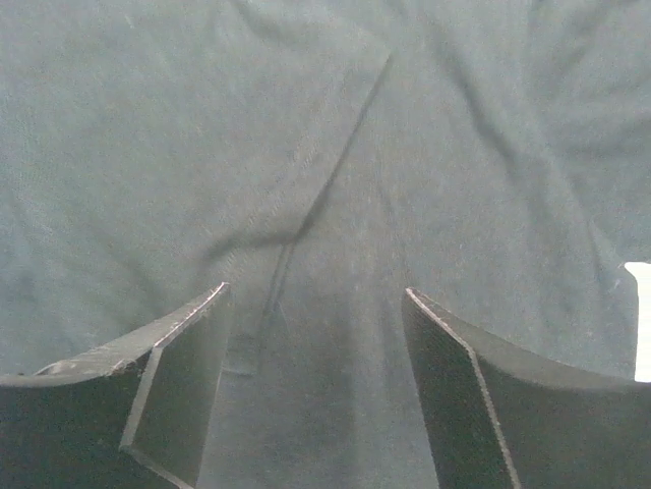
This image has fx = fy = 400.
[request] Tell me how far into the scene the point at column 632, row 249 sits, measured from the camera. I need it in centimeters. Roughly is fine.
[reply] 23 centimeters
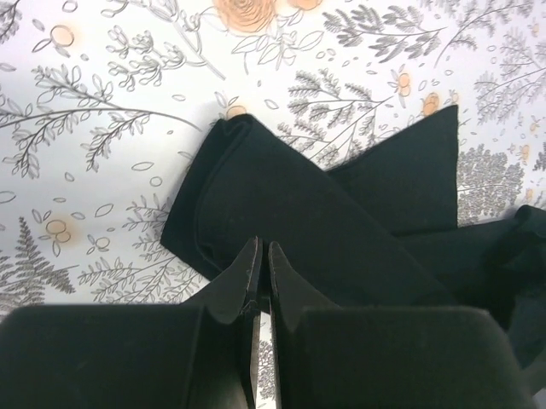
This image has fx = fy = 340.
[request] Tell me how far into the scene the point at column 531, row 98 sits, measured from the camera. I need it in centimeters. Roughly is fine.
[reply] 33 centimeters
